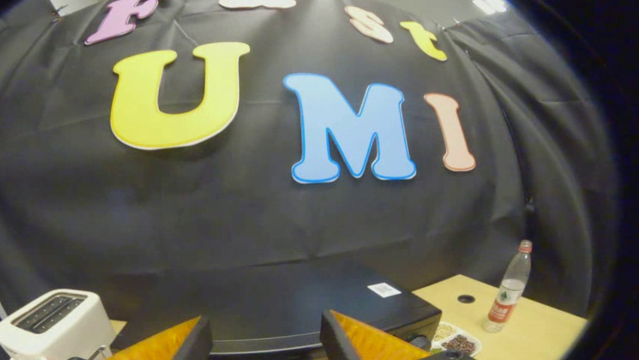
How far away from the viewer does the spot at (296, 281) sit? Approx. 322 millimeters.
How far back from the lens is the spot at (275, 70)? Approx. 545 millimeters.
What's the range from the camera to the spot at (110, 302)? Approx. 318 millimeters.
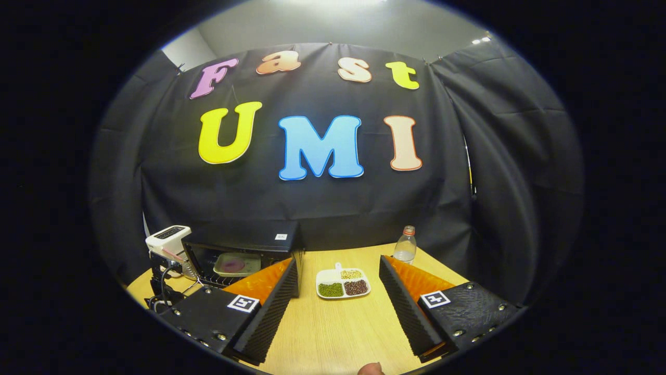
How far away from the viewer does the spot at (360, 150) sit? Approx. 624 millimeters.
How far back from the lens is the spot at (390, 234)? Approx. 673 millimeters.
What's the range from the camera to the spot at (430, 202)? Approx. 690 millimeters.
